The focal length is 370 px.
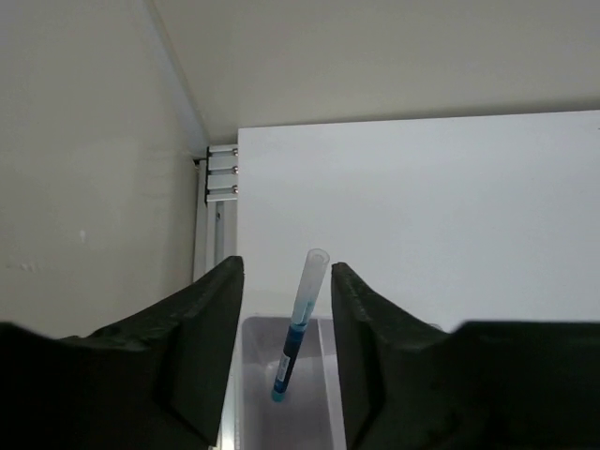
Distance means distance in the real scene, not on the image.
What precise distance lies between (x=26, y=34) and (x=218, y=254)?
0.264 meters

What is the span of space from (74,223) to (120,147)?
0.088m

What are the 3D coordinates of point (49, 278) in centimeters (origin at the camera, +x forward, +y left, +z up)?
(17.9, 12.3, -2.5)

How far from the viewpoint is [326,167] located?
44.1 cm

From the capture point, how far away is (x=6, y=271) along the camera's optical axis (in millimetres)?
152

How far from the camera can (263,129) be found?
1.548 feet

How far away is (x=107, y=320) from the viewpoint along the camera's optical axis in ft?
0.766

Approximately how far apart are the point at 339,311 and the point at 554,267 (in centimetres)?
35.6

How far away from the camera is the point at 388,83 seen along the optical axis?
0.434 metres

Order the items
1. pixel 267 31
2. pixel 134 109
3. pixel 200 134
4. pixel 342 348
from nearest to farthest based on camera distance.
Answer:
pixel 342 348
pixel 134 109
pixel 267 31
pixel 200 134

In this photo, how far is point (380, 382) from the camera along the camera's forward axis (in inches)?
2.35

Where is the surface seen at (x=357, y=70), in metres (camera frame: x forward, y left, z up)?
(0.415, -0.065, 0.178)

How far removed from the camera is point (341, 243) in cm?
39.0

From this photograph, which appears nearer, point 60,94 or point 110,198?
point 60,94

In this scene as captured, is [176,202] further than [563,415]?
Yes

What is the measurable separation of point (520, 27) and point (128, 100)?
39.5cm

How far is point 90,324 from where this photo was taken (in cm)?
21.3
